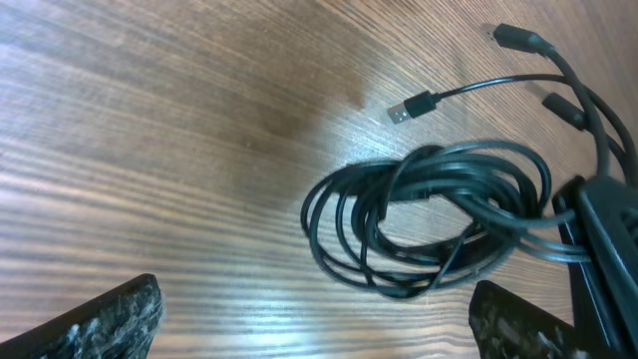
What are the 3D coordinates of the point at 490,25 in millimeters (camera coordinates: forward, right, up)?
(263, 141, 127)

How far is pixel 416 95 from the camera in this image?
0.800 feet

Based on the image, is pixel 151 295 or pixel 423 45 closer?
pixel 151 295

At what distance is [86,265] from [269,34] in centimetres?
15.4

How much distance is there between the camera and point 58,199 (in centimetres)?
14.9

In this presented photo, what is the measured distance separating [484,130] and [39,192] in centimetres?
32.7

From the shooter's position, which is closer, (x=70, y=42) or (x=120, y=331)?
(x=120, y=331)

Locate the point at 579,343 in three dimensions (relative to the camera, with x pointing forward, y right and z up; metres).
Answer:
(0.060, 0.049, -0.031)

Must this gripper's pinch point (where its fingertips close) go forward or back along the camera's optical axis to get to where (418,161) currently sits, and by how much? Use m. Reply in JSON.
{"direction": "forward", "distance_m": 0.043}

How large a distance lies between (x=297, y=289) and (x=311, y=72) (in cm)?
15.5

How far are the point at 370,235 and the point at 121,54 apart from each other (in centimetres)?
14.2

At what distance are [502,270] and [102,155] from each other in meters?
0.45

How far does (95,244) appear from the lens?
0.534 ft

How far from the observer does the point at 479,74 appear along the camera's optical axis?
0.900ft

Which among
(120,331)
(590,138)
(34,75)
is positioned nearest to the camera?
(120,331)

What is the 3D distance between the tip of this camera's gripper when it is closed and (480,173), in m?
0.09

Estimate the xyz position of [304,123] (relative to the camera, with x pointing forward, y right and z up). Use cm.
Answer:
(20.3, -1.0, 3.6)

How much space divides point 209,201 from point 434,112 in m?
0.18

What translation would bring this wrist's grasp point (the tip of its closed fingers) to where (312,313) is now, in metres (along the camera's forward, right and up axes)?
(0.163, -0.005, -0.073)

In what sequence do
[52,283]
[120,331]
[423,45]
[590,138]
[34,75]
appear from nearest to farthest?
[120,331], [34,75], [52,283], [423,45], [590,138]

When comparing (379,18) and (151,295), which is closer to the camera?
(151,295)

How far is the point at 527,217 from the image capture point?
5.30 inches

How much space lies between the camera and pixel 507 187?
5.37 inches

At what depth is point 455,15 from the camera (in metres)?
0.24

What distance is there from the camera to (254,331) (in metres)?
0.23

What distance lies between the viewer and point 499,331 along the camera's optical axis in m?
0.08

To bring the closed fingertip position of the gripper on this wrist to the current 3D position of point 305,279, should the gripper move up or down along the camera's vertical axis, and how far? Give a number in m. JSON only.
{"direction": "down", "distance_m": 0.041}
